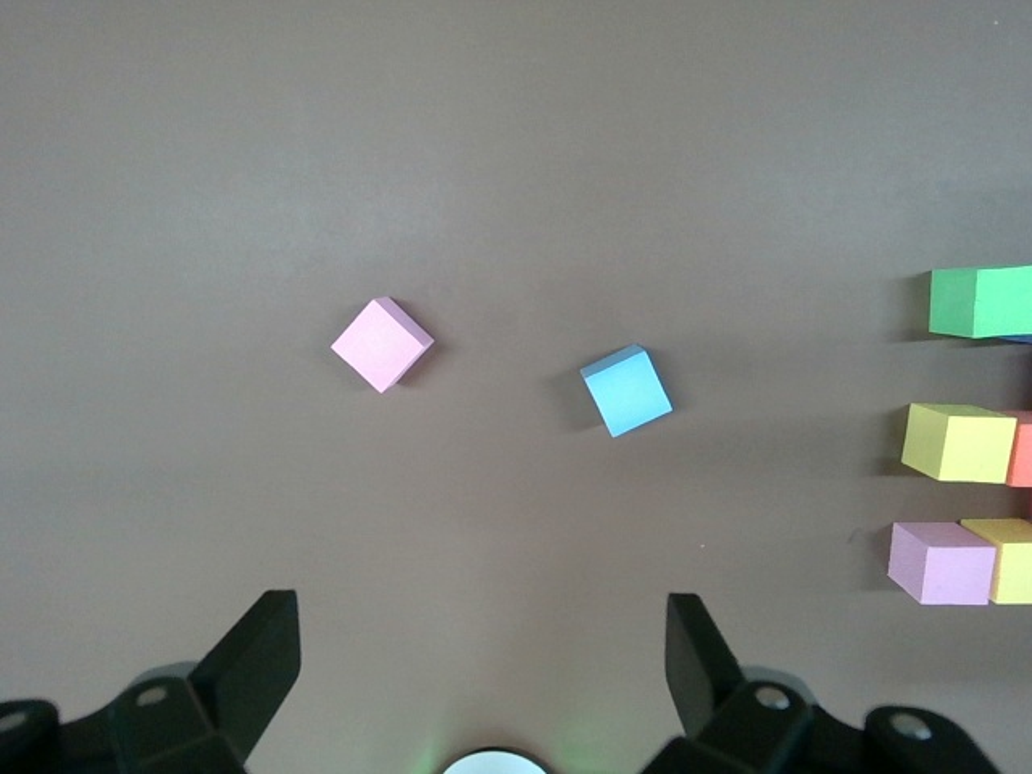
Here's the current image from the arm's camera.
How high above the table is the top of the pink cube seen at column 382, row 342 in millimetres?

About 55 millimeters.

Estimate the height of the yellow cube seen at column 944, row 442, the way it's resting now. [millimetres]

About 71 millimeters.

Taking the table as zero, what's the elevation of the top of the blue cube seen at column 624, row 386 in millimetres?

About 63 millimeters.

